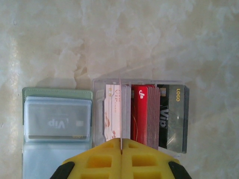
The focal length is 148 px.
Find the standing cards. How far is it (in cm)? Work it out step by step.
Location: (144, 115)
Opposite edges: (131, 116), (159, 117)
Span in the image = √((159 - 131)² + (117 - 116)²) = 28 px
Real span ≈ 3.6 cm
Distance = focal length × real span / span in the image = 148 × 3.6 / 28 = 19.0 cm
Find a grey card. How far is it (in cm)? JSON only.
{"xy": [56, 122], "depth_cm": 22.0}
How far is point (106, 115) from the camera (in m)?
0.21
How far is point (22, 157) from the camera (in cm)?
21.6
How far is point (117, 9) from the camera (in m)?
0.23
